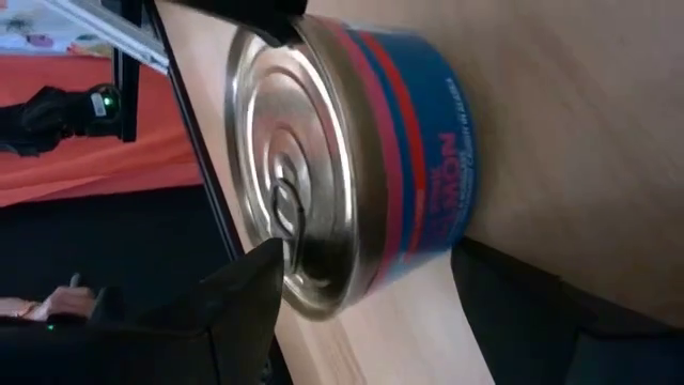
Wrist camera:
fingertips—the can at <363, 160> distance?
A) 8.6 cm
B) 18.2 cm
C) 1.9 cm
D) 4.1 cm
D)
